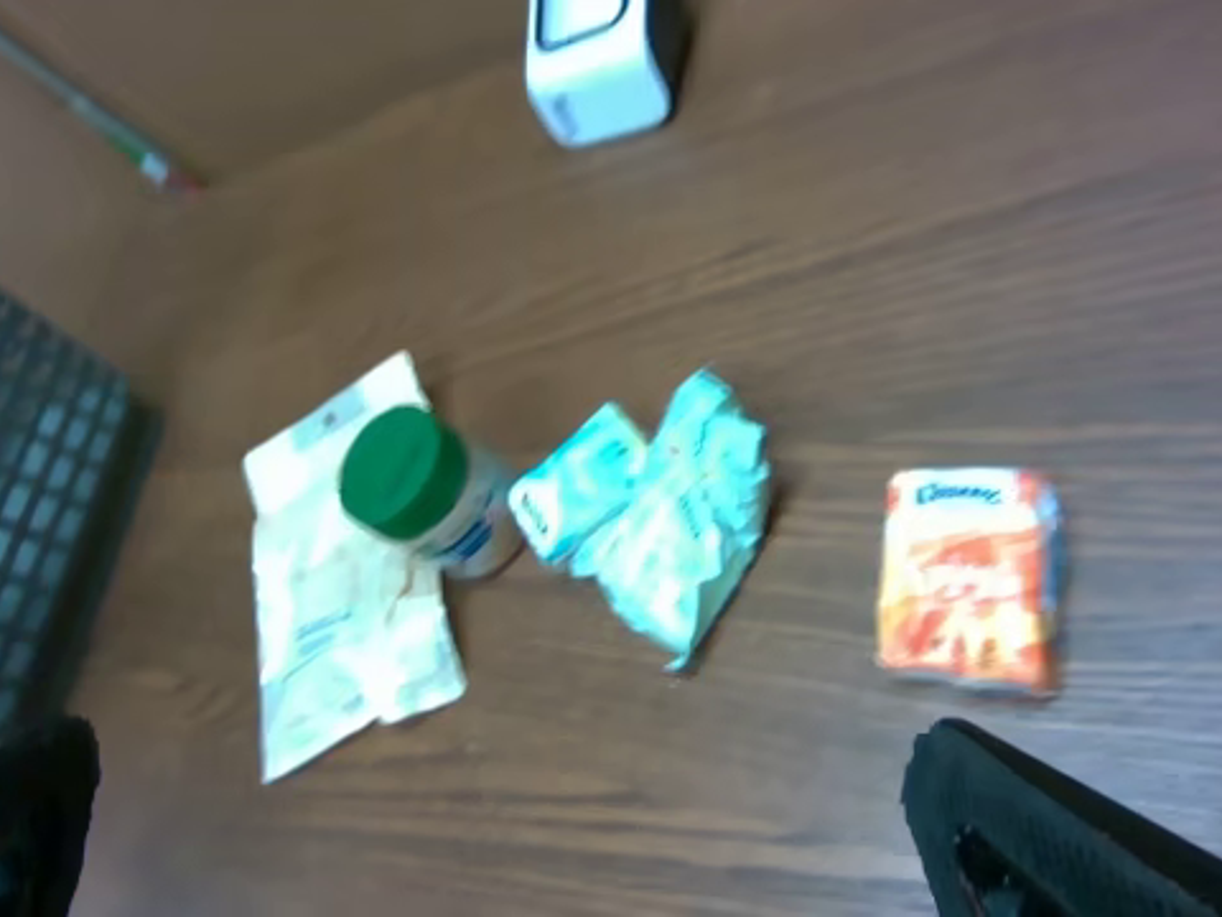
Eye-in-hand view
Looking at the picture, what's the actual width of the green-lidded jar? roughly 59 millimeters
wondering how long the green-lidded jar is About 100 millimeters, I think.
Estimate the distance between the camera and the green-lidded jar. Depth: 388 millimeters.
